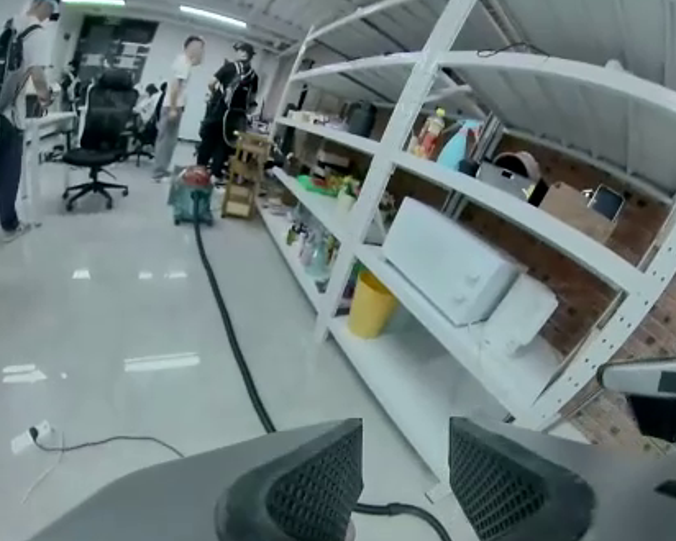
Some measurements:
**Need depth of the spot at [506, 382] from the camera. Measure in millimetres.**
535

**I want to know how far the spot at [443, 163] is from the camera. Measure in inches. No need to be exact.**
31

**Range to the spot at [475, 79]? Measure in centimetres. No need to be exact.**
79

